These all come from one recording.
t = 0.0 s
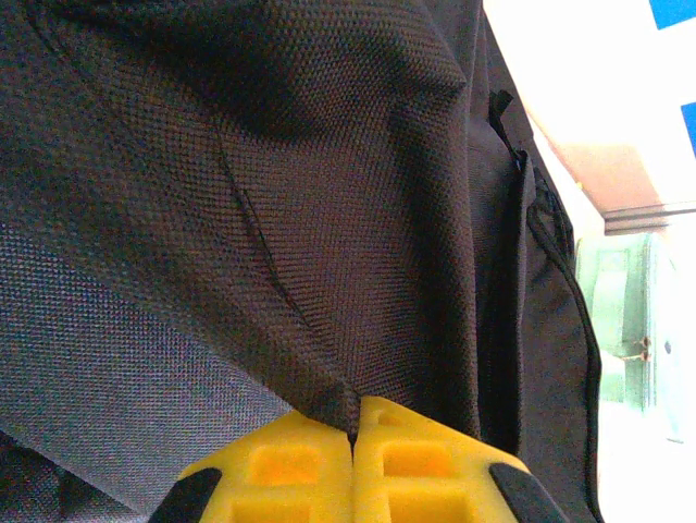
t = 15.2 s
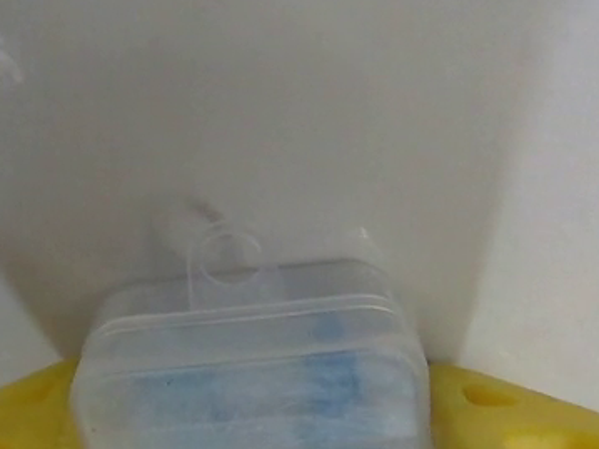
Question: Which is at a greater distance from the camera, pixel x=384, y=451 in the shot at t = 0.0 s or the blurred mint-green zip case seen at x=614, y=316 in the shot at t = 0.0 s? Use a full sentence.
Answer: Of pixel x=384, y=451 in the shot at t = 0.0 s and the blurred mint-green zip case seen at x=614, y=316 in the shot at t = 0.0 s, the one sitting further away is the blurred mint-green zip case seen at x=614, y=316 in the shot at t = 0.0 s.

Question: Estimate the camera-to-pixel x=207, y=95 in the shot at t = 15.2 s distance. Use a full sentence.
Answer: Pixel x=207, y=95 in the shot at t = 15.2 s lies at roughly 75 mm from the camera.

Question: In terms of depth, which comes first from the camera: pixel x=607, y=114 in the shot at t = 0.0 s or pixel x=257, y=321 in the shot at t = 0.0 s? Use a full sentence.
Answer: Between pixel x=257, y=321 in the shot at t = 0.0 s and pixel x=607, y=114 in the shot at t = 0.0 s, the nearer to the camera turns out to be pixel x=257, y=321 in the shot at t = 0.0 s.

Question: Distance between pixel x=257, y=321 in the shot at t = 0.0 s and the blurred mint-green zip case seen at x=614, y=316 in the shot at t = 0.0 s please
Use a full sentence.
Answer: Between pixel x=257, y=321 in the shot at t = 0.0 s and the blurred mint-green zip case seen at x=614, y=316 in the shot at t = 0.0 s, the distance is 546 mm.

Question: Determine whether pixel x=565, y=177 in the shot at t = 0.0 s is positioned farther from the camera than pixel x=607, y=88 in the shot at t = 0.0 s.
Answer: Yes.

